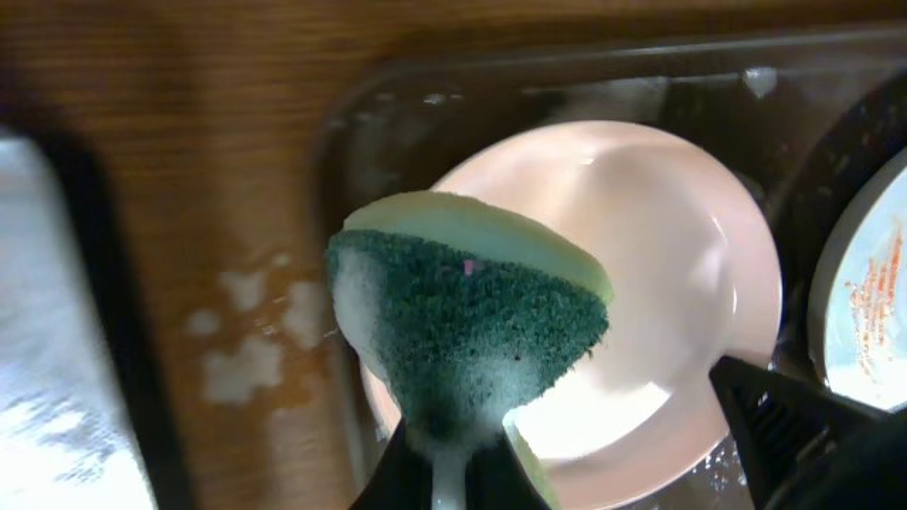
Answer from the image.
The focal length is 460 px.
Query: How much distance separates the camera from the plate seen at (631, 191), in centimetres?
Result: 20.2cm
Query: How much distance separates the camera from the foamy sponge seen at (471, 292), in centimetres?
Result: 7.3cm
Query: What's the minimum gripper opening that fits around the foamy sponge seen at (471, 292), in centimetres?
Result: 4.1cm
